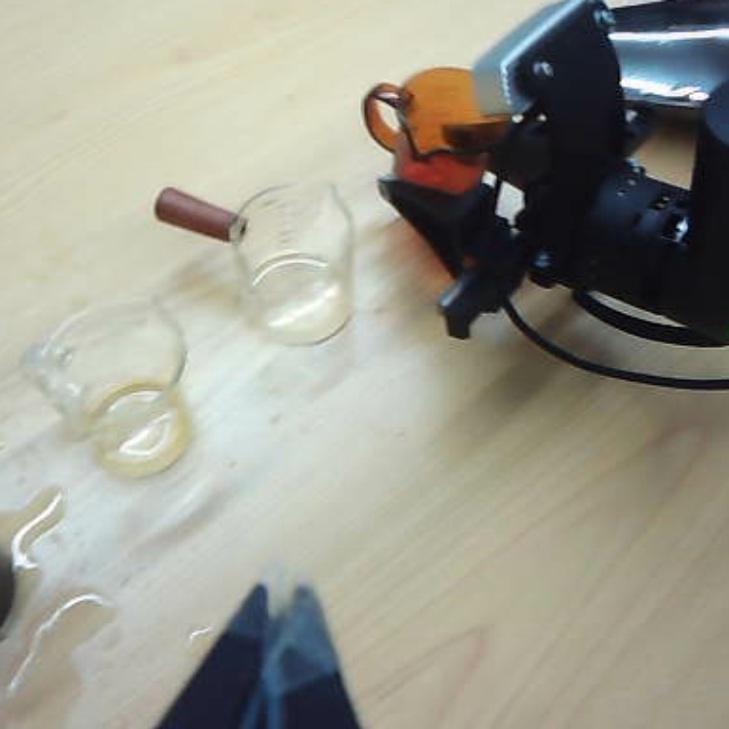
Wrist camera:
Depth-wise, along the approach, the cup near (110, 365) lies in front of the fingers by 11 inches.
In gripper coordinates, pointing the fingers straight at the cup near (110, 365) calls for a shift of 5 inches to the left and 7 inches down.
